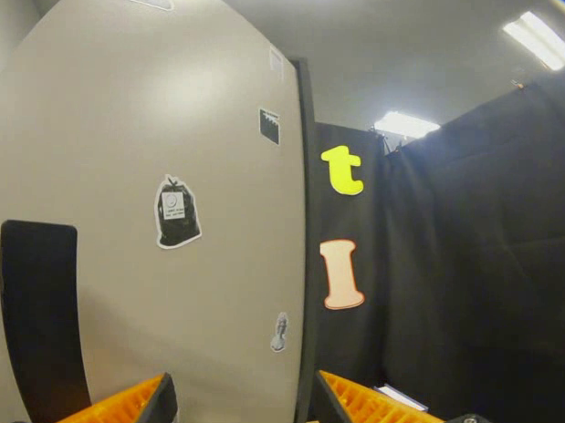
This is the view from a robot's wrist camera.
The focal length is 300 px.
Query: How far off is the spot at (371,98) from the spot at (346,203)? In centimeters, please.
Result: 181.0cm.
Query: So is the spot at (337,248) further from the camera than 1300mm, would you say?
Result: No.
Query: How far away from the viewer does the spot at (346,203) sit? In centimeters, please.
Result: 113.8cm.
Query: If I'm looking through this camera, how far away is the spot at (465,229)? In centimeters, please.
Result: 82.8cm.
